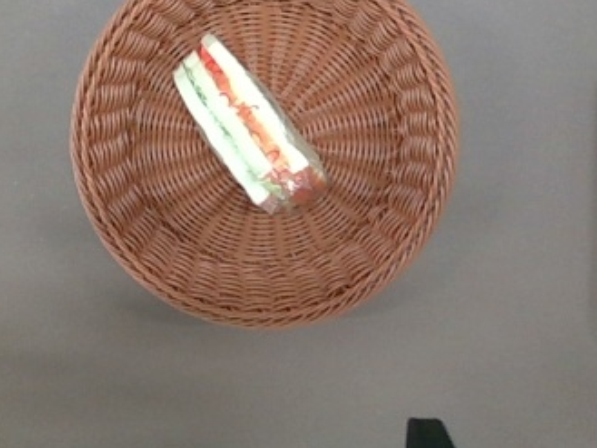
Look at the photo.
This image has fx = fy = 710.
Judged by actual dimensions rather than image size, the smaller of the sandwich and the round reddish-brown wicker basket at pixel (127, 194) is the sandwich.
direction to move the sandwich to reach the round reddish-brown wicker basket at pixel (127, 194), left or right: left
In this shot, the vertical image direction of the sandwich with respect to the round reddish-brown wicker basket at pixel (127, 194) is up.
